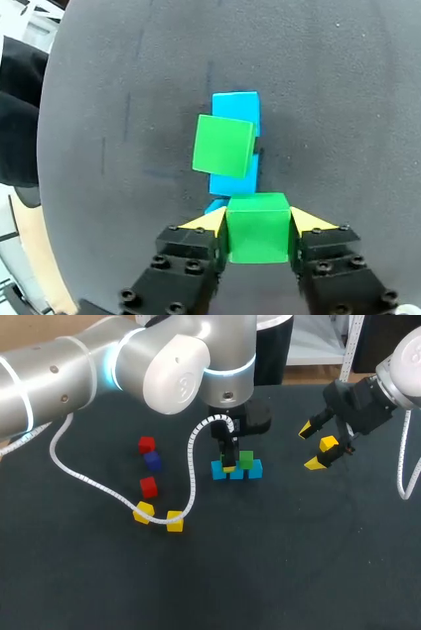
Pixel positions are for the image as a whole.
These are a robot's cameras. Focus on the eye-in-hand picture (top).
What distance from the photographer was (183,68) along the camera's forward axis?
0.573 ft

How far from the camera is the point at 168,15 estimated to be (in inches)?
6.94

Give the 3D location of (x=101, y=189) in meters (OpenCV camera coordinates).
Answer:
(-0.125, 0.039, 0.214)

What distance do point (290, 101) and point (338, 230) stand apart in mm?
112

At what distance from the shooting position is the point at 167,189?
188 mm

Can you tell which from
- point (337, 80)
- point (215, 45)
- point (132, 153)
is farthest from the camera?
point (132, 153)

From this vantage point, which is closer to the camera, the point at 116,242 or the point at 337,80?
the point at 337,80

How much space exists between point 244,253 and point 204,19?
0.192 metres

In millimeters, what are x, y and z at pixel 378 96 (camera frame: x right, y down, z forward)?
(138, -49, 128)

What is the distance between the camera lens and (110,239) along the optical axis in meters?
0.219

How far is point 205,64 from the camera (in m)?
0.169

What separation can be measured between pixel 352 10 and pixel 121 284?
41.2 cm

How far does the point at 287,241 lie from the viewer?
3.74 inches

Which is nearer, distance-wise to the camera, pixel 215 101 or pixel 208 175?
pixel 215 101

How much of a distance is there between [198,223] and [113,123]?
15.8 cm

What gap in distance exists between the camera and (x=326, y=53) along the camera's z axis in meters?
0.138

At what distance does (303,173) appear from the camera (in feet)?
0.503
